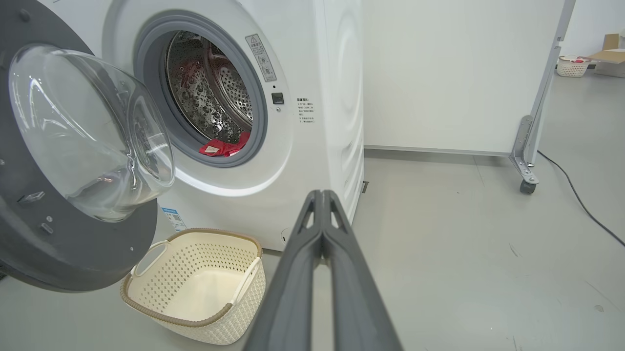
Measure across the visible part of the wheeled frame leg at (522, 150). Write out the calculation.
Actual size ~ 23.7 cm
Opposite edges: (520, 122), (525, 193)
Size in the image = sqrt((525 - 520)**2 + (193 - 122)**2) = 71 px
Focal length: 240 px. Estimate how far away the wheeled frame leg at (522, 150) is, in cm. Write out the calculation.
Depth = focal length * actual size / size in the image = 240 * 23.7 / 71 = 80.1 cm
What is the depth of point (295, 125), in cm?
43.7
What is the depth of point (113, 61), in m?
0.47
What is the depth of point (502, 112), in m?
0.77
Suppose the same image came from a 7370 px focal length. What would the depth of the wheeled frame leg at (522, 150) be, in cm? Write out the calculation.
Depth = focal length * actual size / size in the image = 7370 * 23.7 / 71 = 2460.1 cm
